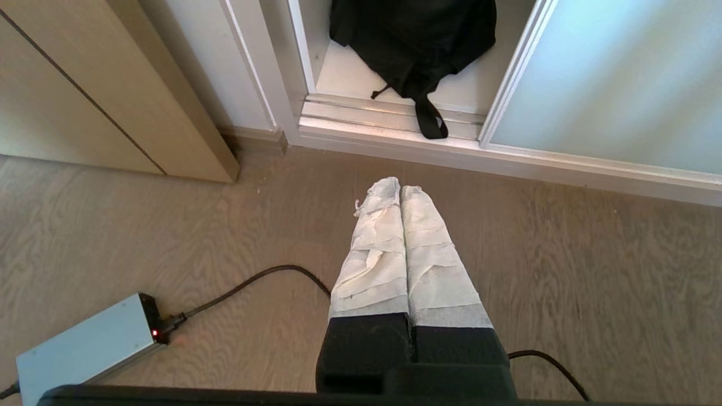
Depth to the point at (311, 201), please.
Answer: 81 centimetres
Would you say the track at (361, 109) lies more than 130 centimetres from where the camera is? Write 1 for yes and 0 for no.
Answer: 0
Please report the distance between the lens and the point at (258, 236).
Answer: 78 centimetres
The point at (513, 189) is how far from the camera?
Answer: 81 centimetres
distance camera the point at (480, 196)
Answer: 81 centimetres
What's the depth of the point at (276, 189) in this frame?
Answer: 82 centimetres
